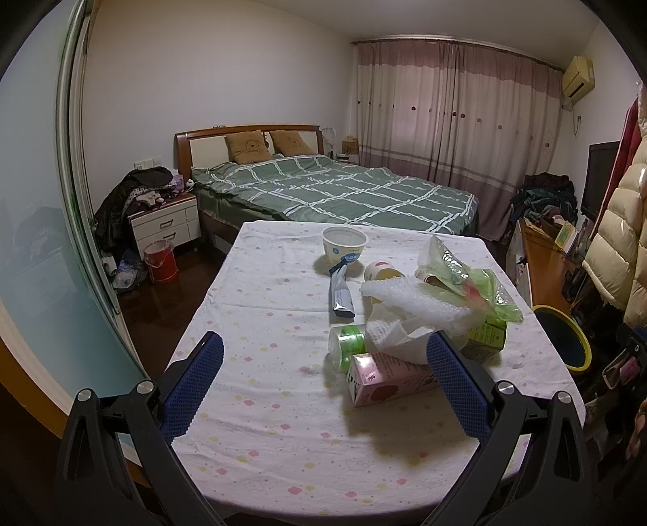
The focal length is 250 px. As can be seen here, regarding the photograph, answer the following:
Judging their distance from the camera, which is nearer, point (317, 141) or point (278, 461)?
point (278, 461)

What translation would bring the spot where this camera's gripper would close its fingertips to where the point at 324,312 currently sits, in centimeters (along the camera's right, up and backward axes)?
(0.4, -3.4, -23.8)

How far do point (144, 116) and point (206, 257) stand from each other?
1.408 metres

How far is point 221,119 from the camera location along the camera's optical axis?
6.544 ft

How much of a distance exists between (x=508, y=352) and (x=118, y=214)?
2181mm

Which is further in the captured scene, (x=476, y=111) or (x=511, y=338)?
(x=476, y=111)

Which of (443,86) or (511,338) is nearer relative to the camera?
(511,338)

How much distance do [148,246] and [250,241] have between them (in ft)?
5.000

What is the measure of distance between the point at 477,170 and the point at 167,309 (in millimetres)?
3413

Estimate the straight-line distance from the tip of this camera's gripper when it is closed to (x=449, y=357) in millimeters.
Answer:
68

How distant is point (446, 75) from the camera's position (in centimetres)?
213.3

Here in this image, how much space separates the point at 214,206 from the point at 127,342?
1114 millimetres

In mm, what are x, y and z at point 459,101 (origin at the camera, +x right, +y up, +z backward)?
(1702, 2044, -2214)

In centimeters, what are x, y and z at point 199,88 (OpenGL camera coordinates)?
(-114.1, 166.7, -166.2)

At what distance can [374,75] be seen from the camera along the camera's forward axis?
2.726m

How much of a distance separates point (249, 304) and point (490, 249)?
2.889m

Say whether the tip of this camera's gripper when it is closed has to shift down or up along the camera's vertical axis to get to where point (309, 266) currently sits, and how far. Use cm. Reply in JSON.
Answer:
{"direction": "up", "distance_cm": 3.7}

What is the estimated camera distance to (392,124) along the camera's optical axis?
290.8 cm

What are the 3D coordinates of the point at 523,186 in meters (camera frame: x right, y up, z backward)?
(2.114, 0.847, -1.872)

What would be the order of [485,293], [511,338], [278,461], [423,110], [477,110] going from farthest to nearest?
[423,110] → [477,110] → [511,338] → [485,293] → [278,461]

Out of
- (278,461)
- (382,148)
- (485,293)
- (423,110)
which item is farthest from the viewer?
(382,148)

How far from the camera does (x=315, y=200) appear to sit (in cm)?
146.3

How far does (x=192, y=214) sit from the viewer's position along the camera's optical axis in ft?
5.884

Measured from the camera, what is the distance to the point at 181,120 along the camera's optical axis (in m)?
1.702

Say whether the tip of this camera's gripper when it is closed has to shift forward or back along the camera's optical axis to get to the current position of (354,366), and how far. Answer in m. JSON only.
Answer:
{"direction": "forward", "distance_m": 0.105}

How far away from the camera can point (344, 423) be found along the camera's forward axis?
8.67 inches

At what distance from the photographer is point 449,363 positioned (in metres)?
0.086
